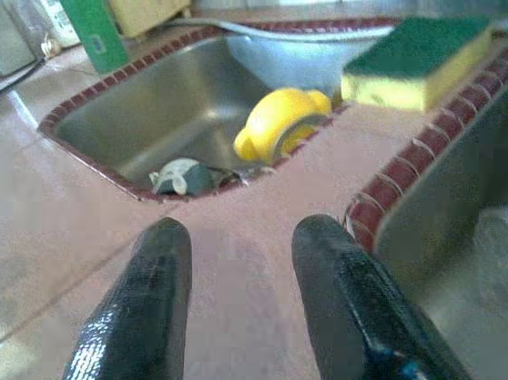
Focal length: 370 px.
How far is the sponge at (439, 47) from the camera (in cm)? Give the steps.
True span ~ 10.3 cm
Opposite edges: (363, 104), (482, 16)
Span in the image = sqrt((482 - 363)**2 + (104 - 16)**2) = 148 px
Depth = focal length * true span / span in the image = 370 * 10.3 / 148 = 25.8 cm
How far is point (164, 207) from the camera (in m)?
0.250
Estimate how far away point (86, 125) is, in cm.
54.0
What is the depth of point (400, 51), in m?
0.262
